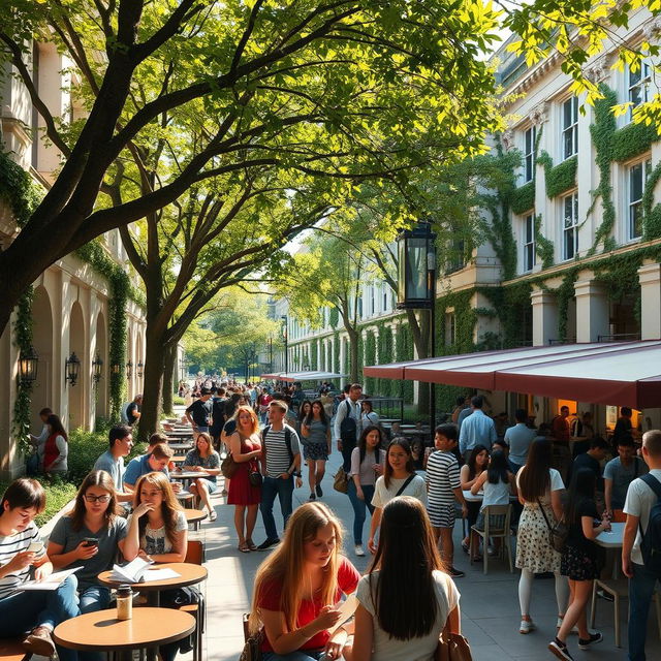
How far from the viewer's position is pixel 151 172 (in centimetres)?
1698

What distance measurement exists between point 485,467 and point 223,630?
4207mm

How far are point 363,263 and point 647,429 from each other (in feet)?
68.6

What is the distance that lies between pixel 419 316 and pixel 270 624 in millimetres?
27449

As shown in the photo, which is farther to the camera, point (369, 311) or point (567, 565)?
point (369, 311)

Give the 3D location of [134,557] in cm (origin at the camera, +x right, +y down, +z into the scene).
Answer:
(-156, 180, 588)

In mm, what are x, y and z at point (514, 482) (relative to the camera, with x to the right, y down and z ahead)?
(2316, 1913, 9281)

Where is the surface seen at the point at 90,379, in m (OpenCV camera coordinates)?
(-6.82, 1.39, 20.98)

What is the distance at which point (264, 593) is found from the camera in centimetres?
381

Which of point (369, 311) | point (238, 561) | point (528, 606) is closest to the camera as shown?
point (528, 606)

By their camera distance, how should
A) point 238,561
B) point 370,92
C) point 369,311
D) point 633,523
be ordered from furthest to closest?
1. point 369,311
2. point 370,92
3. point 238,561
4. point 633,523

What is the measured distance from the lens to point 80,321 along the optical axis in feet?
67.3

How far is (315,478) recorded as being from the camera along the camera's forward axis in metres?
13.4

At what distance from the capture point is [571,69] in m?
7.84

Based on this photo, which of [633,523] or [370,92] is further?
[370,92]

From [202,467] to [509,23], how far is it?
725 cm

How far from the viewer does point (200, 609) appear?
5820 mm

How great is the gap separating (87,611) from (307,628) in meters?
2.50

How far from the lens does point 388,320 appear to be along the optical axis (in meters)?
41.7

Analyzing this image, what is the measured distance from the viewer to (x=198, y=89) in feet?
26.0

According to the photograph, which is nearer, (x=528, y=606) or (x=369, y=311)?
(x=528, y=606)

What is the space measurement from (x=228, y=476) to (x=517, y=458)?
4.78 meters

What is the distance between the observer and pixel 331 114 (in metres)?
8.66
